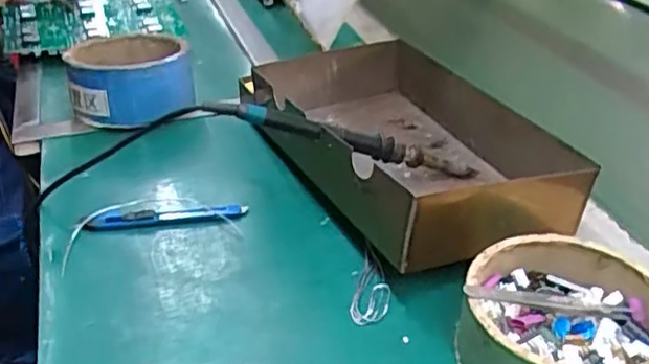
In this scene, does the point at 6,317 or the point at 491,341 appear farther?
the point at 6,317

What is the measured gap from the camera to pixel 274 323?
0.45 m

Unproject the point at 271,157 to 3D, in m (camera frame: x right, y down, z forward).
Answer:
(-0.047, -0.022, 0.609)

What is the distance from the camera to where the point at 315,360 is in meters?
0.42

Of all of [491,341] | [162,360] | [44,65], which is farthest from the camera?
[44,65]

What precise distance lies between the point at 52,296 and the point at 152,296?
6.6 cm

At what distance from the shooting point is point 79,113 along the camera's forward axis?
0.70 metres

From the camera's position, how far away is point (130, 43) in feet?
2.59

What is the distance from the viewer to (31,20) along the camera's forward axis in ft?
3.23

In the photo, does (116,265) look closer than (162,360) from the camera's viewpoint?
No

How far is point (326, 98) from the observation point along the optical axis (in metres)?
0.69

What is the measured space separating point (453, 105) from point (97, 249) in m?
0.33

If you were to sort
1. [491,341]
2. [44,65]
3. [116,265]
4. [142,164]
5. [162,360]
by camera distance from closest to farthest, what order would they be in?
[491,341], [162,360], [116,265], [142,164], [44,65]

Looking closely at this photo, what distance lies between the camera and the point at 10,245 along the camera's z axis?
865 mm

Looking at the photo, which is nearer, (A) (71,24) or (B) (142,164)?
(B) (142,164)

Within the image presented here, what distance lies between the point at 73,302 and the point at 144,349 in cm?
7.3

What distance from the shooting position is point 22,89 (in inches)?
34.84

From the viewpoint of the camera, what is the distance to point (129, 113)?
2.241ft

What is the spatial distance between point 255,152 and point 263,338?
22.2 cm

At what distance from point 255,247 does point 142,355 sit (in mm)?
126

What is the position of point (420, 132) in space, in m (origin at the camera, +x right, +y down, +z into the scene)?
(0.092, -0.048, 0.651)

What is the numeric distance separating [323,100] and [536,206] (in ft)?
0.92

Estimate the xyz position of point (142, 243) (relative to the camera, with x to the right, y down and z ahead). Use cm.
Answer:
(-14.2, 4.8, 52.9)
